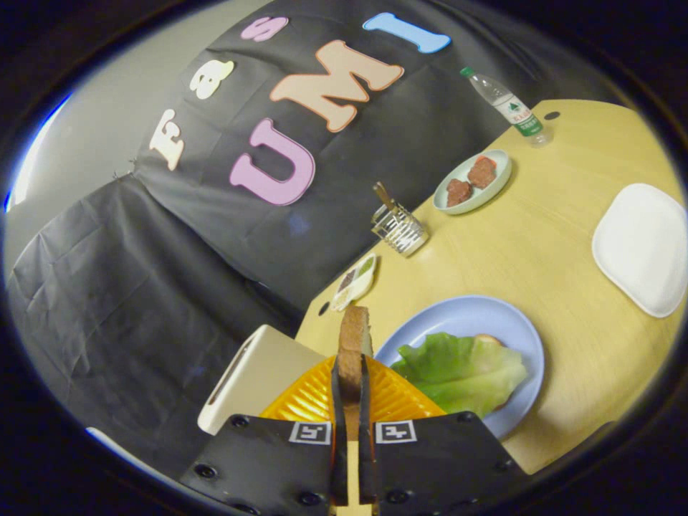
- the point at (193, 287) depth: 80.0 cm
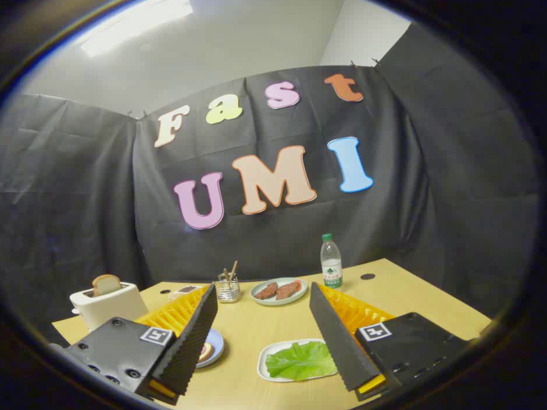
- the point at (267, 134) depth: 98.9 cm
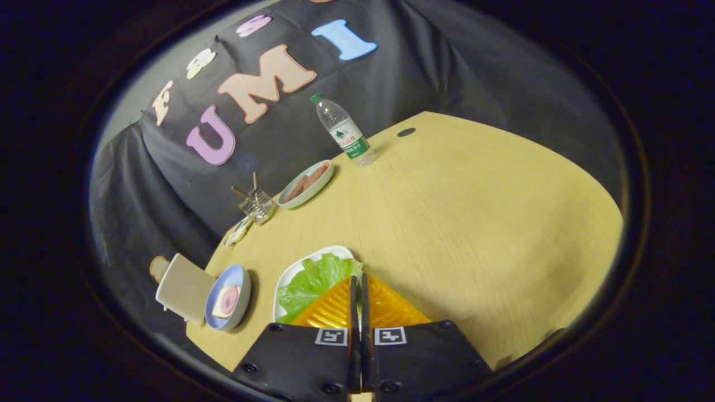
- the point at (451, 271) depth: 14.2 cm
